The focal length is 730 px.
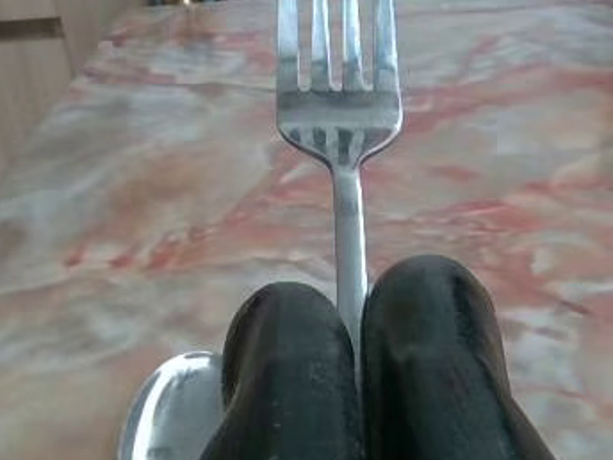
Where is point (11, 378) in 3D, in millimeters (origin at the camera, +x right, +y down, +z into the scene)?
(-108, 55, 264)

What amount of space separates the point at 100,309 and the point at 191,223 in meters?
0.077

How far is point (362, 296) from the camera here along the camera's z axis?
0.112 meters

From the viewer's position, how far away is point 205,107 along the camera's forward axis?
1.708ft

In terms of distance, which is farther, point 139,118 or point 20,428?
point 139,118

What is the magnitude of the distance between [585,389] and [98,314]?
187 mm

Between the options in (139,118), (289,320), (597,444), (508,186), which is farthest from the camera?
(139,118)

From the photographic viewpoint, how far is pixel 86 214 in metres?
0.380

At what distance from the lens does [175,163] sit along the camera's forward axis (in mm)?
435

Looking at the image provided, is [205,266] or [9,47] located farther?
[9,47]

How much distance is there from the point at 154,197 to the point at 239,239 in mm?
73

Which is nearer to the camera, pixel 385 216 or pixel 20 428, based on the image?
pixel 20 428

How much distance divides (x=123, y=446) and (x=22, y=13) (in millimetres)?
767

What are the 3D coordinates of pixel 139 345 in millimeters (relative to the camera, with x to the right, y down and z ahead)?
(-64, 44, 276)

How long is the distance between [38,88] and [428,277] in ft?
2.921

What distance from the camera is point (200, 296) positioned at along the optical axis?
302mm

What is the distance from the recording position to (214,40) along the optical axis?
27.32 inches

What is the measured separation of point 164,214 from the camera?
37.4cm

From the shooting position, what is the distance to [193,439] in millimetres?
210

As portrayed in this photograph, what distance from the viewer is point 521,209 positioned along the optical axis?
352 mm

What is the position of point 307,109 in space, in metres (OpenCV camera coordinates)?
(0.000, -0.023, 0.143)

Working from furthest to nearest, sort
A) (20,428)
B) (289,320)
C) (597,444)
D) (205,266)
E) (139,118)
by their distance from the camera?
(139,118) > (205,266) > (20,428) > (597,444) > (289,320)

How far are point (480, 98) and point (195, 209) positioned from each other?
22.8 centimetres
